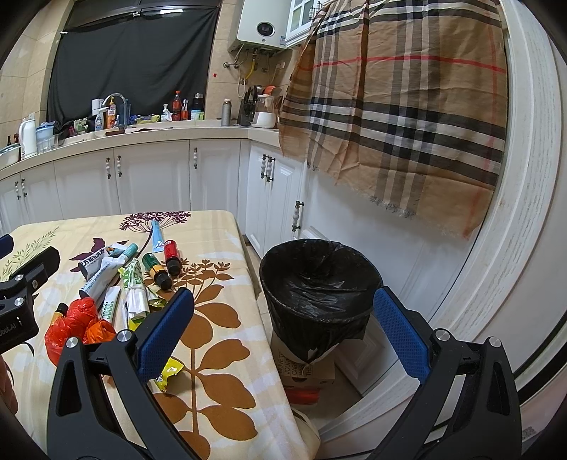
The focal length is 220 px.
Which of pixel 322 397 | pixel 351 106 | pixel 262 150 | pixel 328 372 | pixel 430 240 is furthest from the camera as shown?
pixel 262 150

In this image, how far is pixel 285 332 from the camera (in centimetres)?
41.1

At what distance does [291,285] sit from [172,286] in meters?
0.32

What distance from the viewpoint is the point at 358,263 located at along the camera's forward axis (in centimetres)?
52.7

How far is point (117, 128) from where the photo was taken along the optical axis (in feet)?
3.54

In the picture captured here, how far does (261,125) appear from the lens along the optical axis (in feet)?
4.31

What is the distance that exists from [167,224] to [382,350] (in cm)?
62.4

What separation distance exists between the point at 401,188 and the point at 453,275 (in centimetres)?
20.3

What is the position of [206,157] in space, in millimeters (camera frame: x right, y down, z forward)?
(-435, -390, 1120)

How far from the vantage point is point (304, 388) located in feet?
1.63

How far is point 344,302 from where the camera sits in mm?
486

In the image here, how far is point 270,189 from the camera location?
3.320 ft

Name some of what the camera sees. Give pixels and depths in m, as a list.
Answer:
- cardboard box [305,372]: 0.487 m
- yellow wrapper [168,373]: 0.142 m

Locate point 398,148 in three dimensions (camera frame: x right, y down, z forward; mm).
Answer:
(215, -149, 352)

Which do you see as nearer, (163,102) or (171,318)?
(171,318)

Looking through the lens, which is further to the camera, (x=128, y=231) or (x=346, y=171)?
(x=346, y=171)

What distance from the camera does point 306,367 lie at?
498mm

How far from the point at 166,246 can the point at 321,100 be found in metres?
0.53
